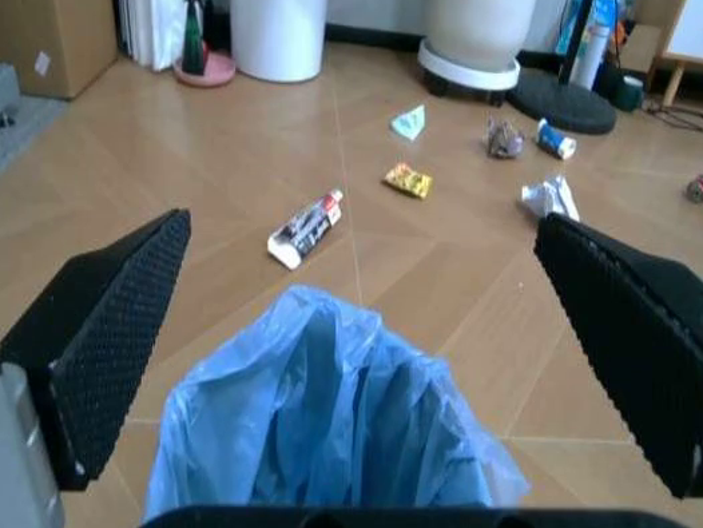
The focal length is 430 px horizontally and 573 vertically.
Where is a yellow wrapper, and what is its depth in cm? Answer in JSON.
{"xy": [404, 178], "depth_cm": 112.4}
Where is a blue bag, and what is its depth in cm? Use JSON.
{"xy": [314, 408], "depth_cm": 41.1}
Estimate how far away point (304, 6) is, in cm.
147.2
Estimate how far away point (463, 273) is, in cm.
91.1
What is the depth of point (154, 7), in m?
1.413
